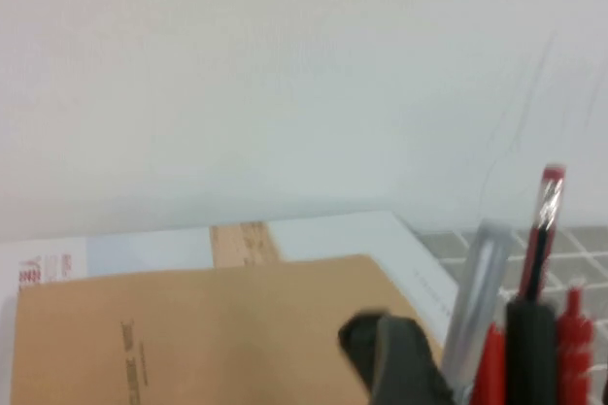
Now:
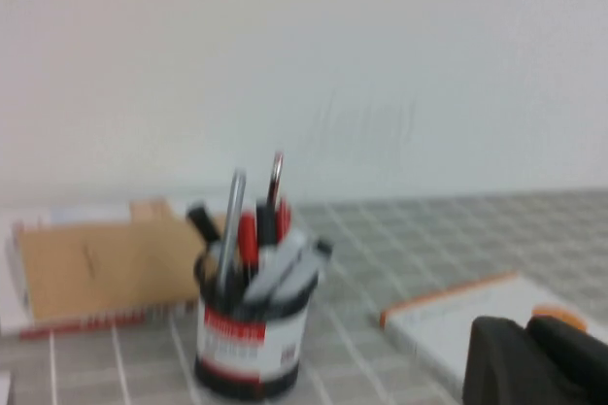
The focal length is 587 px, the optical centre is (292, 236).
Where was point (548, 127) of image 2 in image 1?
out of view
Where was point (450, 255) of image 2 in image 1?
out of view
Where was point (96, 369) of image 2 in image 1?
out of view
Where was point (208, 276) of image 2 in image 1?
out of view
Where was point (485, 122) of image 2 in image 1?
out of view
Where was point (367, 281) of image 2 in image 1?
out of view
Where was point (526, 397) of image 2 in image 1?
on the gripper
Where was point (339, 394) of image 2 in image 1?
out of view
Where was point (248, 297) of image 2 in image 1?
out of view
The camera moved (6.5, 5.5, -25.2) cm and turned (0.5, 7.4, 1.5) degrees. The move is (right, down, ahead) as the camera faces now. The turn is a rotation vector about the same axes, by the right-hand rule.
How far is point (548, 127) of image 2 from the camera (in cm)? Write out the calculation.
Same point in image 1: out of view, so can't triangulate
Estimated depth ≈ 82.8 cm
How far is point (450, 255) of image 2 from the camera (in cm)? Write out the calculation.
Same point in image 1: out of view, so can't triangulate
Estimated depth ≈ 67.1 cm
